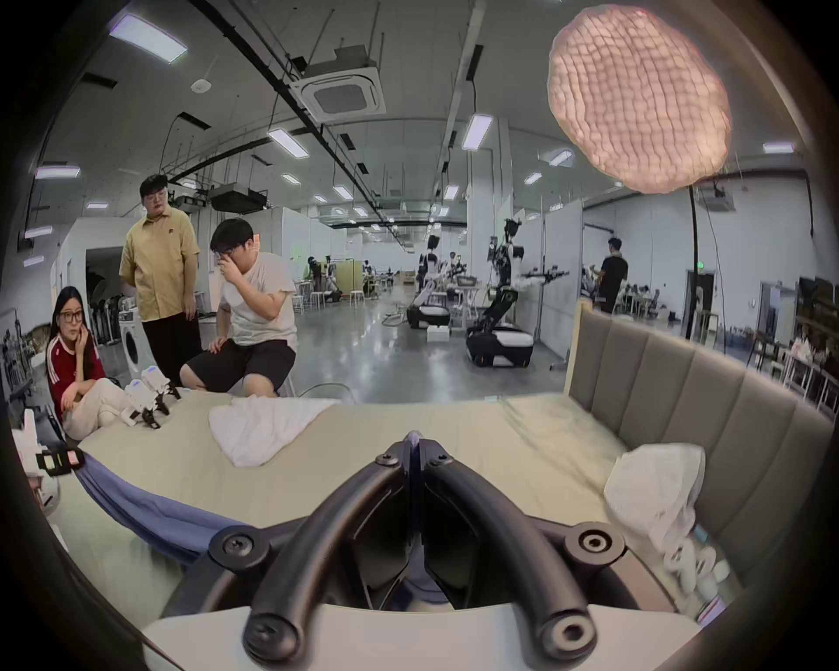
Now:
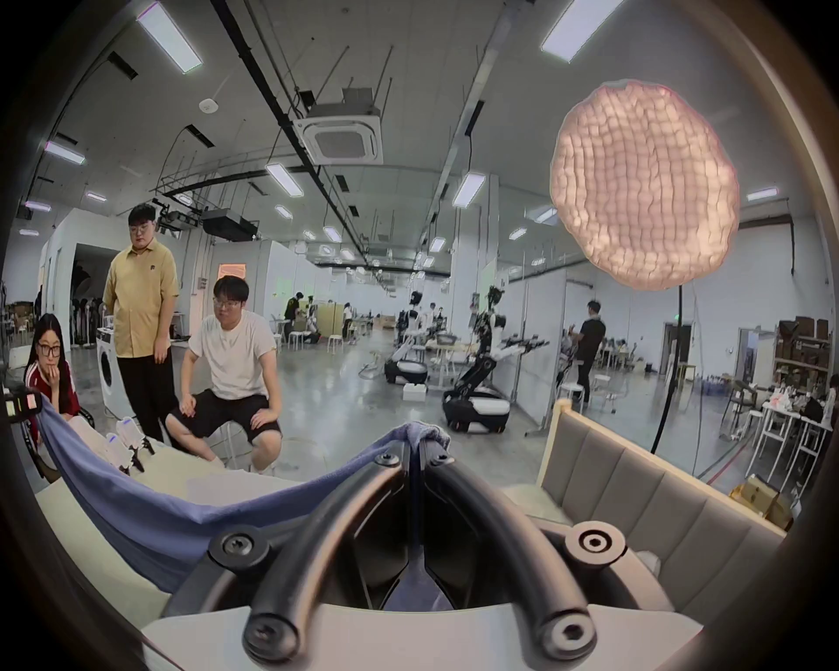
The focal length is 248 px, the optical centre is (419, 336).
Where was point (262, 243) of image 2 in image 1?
[274, 211]
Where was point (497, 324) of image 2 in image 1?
[515, 254]
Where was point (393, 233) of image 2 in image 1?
[405, 187]
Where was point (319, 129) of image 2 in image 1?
[317, 87]
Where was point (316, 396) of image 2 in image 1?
[341, 347]
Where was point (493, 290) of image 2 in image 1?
[509, 222]
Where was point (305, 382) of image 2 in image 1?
[329, 336]
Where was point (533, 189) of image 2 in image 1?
[544, 132]
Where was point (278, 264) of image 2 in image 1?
[292, 230]
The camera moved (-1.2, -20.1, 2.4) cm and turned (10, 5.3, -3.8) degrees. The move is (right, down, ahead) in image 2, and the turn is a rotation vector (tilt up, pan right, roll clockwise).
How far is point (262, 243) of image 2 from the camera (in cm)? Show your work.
Match in image 1: (274, 211)
Lens distortion: too large to triangulate
Depth by eye ≈ 579.0 cm
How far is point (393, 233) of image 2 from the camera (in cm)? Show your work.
Match in image 1: (405, 187)
Lens distortion: too large to triangulate
Depth by eye ≈ 747.4 cm
